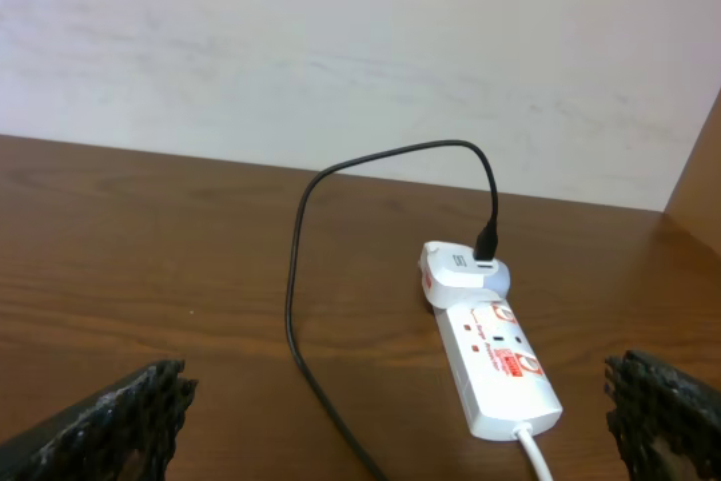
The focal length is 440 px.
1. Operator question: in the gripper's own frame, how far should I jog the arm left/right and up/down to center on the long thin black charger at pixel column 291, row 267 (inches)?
Move the gripper 3 in left and 4 in down.
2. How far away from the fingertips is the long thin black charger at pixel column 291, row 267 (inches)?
It measures 12 in.
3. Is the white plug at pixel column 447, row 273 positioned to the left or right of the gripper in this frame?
I'd say right.
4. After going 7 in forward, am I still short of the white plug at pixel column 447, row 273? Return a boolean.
True
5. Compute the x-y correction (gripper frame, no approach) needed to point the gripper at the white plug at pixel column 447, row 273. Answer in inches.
To center the white plug at pixel column 447, row 273 on the tool axis, the gripper moves 2 in right and 4 in down.
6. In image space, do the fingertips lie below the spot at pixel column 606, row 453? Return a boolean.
False.
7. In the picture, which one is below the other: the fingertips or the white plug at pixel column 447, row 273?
In the picture, the fingertips are below the white plug at pixel column 447, row 273.
